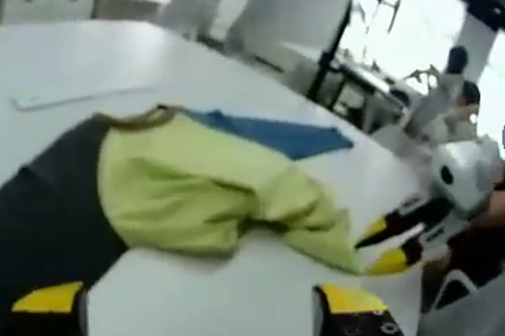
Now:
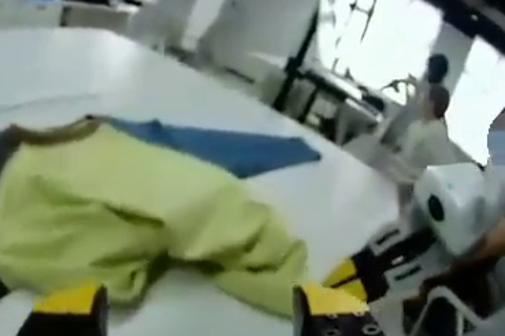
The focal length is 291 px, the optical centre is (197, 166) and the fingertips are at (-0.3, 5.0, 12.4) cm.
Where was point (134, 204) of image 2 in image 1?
[230, 176]
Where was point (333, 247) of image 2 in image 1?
[369, 212]
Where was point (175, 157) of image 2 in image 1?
[242, 141]
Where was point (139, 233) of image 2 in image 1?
[234, 199]
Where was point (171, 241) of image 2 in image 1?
[256, 205]
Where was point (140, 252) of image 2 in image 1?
[234, 213]
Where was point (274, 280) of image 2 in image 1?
[327, 238]
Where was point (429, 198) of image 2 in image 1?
[441, 168]
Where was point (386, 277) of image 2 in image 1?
[419, 241]
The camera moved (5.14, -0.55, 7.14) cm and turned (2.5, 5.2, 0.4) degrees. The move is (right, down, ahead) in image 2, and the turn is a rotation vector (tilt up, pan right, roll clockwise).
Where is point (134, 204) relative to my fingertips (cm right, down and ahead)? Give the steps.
Match in image 1: (230, 176)
Lens distortion: small
With the camera's turn undone = (230, 176) rotated by (-2.5, -5.2, -0.4) degrees = (204, 189)
Shift in x = 204 - 134 = 70 px
Pixels from centre = 204 - 197 = 7 px
Depth = (focal length × move right - pixels from centre × move ahead) / shift = (291 × 5.14 - 7 × 7.14) / 70 = (1495.74 - 49.98) / 70 = 1445.76 / 70 = 20.7 cm
Right of the camera = (x - centre x) × depth / focal length = (134 - 197) × 20.7 / 291 = -4.5 cm
Down from the camera = (y - centre y) × depth / focal length = (204 - 166) × 20.7 / 291 = 2.7 cm
From the fingertips = (right, down, depth) - fingertips = (-4.5, 2.7, 20.7) - (-0.3, 5.0, 12.4) = (-4.2, -2.3, 8.3) cm
Between the fingers? no
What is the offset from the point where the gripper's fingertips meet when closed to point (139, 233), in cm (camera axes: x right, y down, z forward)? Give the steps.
Match in image 1: (234, 199)
Lens distortion: small
With the camera's turn undone = (234, 199) rotated by (-2.5, -5.2, -0.4) degrees = (208, 211)
Shift in x = 208 - 139 = 69 px
Pixels from centre = 208 - 197 = 11 px
Depth = (focal length × move right - pixels from centre × move ahead) / shift = (291 × 5.14 - 11 × 7.14) / 69 = (1495.74 - 78.54) / 69 = 1417.2 / 69 = 20.5 cm
Right of the camera ≈ -4.2 cm
Down from the camera ≈ 4.9 cm
From the fingertips = (right, down, depth) - fingertips = (-4.2, 4.9, 20.5) - (-0.3, 5.0, 12.4) = (-3.9, -0.1, 8.1) cm
Between the fingers? no
